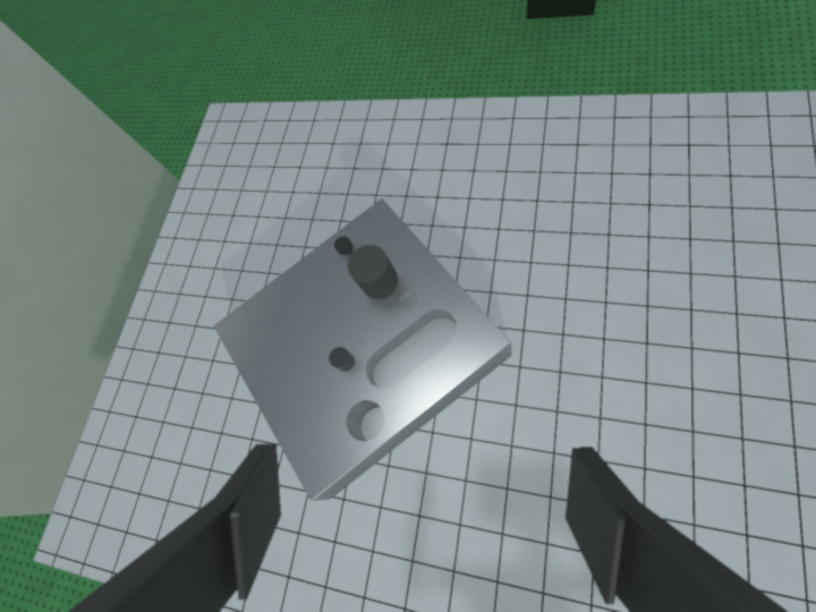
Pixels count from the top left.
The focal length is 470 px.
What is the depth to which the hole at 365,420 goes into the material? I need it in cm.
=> 4
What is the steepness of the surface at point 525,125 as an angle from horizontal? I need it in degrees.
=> 0
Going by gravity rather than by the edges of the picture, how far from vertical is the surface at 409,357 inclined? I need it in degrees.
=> 90
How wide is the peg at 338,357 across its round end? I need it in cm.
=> 2
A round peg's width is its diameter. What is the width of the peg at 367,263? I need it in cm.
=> 4
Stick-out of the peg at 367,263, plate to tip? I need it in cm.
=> 4
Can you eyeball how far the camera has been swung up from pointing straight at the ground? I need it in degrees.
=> 24
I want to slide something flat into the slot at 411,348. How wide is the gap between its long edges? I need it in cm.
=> 4
